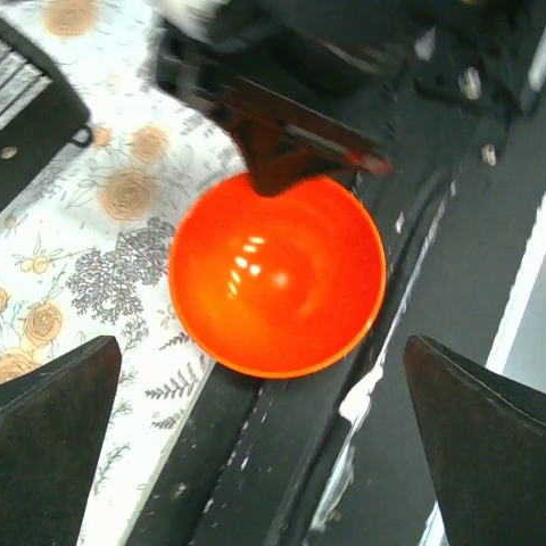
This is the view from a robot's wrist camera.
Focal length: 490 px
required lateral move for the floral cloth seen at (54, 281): left
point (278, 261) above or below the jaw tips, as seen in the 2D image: above
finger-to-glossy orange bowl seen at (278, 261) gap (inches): 5.6
